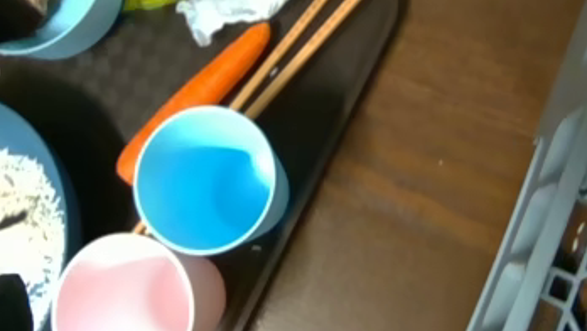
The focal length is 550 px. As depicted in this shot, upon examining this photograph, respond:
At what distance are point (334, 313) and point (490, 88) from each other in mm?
173

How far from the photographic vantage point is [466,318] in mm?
330

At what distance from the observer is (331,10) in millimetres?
372

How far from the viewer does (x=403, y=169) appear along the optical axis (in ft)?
1.150

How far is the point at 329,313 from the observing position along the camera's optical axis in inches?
13.68

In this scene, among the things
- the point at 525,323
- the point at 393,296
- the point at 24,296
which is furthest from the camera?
the point at 393,296

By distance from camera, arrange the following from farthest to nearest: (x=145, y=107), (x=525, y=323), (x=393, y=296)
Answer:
(x=145, y=107)
(x=393, y=296)
(x=525, y=323)

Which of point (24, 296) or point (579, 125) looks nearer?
point (24, 296)

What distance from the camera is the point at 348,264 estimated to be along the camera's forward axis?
13.76 inches

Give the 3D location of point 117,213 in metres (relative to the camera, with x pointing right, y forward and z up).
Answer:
(-0.120, 0.385, -0.032)

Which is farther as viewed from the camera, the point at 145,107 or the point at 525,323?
the point at 145,107

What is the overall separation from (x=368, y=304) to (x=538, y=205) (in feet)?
0.424

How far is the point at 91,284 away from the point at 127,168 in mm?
87

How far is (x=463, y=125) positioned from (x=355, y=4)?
0.107 m

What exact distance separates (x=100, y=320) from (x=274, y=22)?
21.6cm

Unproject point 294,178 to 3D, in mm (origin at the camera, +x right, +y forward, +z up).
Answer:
(1, 361, -8)

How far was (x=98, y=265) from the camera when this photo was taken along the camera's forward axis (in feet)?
0.994

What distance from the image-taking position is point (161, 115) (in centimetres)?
36.4

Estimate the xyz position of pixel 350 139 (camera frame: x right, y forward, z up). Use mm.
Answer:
(38, 361, 18)

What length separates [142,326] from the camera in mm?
309

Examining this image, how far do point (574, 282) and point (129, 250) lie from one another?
24.5cm

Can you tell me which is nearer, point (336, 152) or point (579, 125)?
point (579, 125)

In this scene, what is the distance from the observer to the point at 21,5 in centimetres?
25.8
